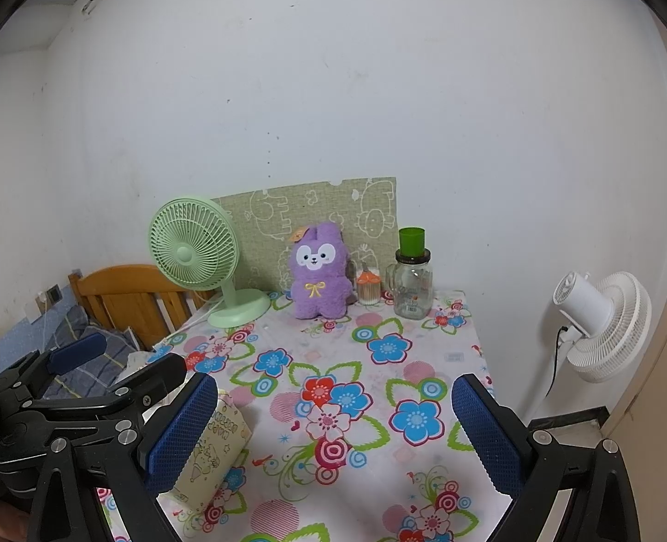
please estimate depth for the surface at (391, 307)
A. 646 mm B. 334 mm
A.
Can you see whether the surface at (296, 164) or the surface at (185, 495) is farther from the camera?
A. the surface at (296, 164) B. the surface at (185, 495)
A.
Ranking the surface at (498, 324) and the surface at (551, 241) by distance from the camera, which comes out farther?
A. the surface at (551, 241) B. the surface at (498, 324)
B.
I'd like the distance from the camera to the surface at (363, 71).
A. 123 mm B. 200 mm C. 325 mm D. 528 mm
D.
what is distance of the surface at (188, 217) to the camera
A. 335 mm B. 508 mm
B.
